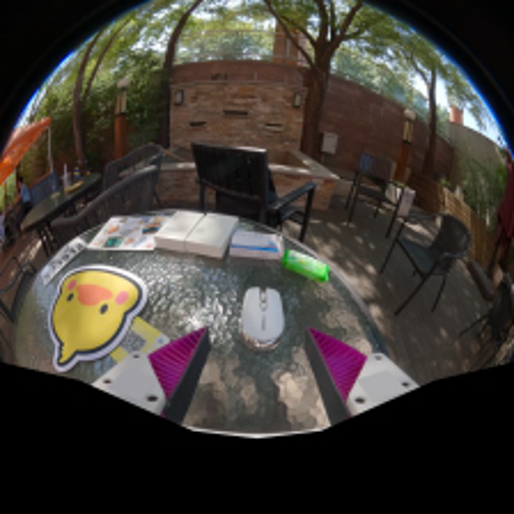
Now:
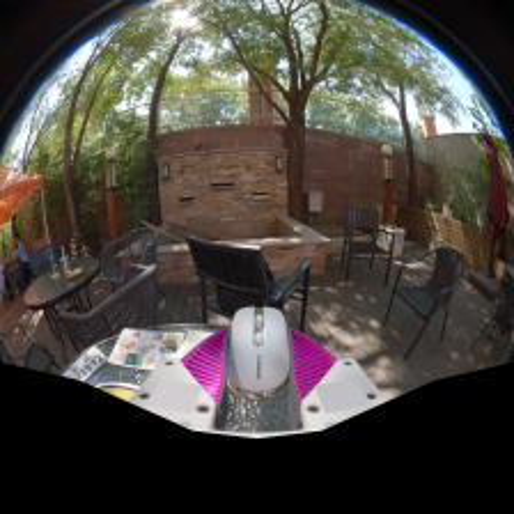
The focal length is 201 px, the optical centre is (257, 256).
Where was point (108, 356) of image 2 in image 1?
[89, 243]
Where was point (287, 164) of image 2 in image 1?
[306, 102]
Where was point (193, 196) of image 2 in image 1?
[205, 120]
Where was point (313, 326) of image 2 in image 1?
hidden
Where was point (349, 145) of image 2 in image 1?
[373, 100]
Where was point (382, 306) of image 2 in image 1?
[380, 255]
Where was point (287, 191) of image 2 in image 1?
[302, 127]
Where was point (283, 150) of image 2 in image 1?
[303, 88]
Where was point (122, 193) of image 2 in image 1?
[131, 118]
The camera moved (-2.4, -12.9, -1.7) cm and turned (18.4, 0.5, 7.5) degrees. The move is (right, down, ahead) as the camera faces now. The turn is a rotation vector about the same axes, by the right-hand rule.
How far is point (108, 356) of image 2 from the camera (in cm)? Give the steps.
Match in image 1: (89, 243)
Lens distortion: too large to triangulate
Estimated depth: about 36.7 cm
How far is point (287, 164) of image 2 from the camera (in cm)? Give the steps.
Match in image 1: (306, 102)
Lens distortion: too large to triangulate
Estimated depth: about 374.3 cm
